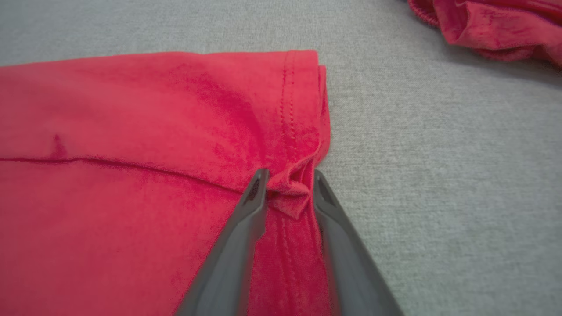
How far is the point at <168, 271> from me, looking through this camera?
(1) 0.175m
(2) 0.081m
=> 2
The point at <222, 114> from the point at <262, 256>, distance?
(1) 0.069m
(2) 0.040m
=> 1
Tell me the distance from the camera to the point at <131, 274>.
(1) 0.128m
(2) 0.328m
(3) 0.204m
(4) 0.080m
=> 4
